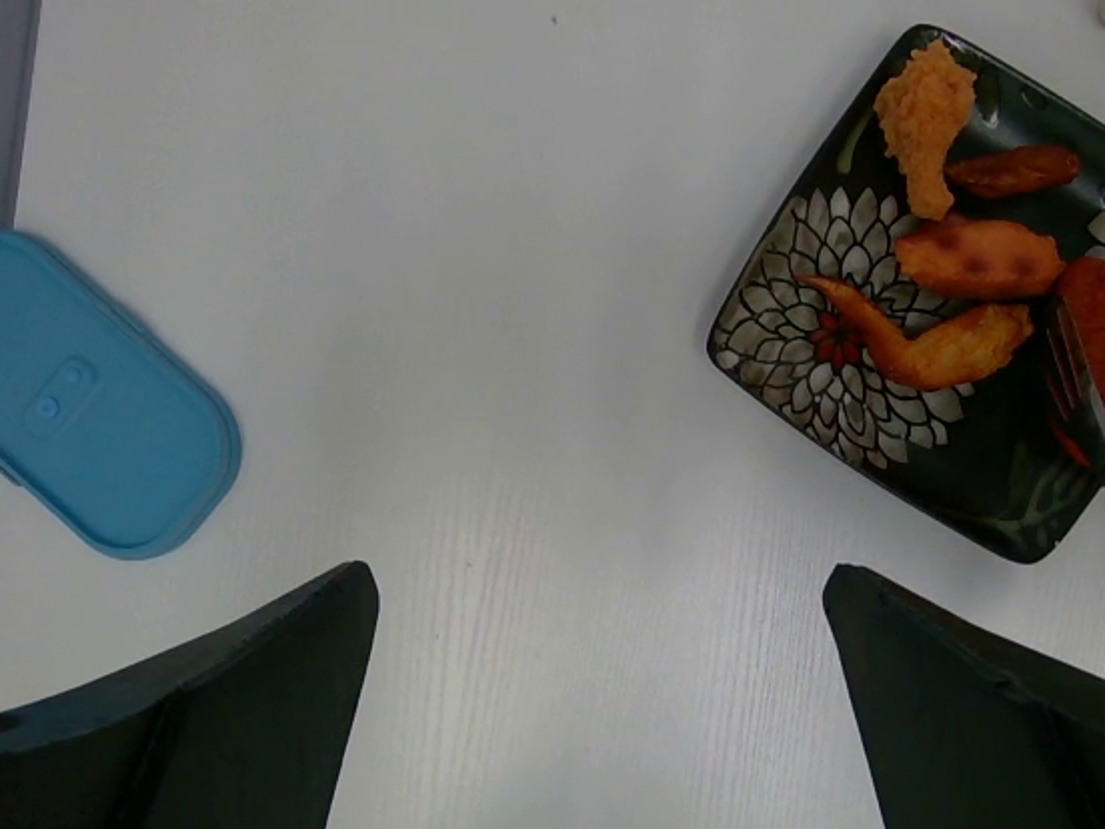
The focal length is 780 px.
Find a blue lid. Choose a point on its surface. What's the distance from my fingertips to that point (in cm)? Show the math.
Where the fingertips would meet: pixel (607, 589), depth ≈ 14.9 cm
Blue lid: pixel (91, 415), depth ≈ 39.5 cm
Forward = object depth - fingertip depth = 39.5 - 14.9 = 24.6 cm
Right of the fingertips ≈ -26.8 cm
Down from the fingertips ≈ -5.6 cm
Straight-line distance = sqrt(forward^2 + right^2 + down^2) = sqrt(24.6^2 + (-26.8)^2 + (-5.6)^2) = 36.8 cm
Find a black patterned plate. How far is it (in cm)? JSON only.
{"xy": [971, 455], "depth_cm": 37.2}
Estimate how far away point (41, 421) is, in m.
0.396
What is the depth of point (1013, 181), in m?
0.353
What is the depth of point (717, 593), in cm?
38.9
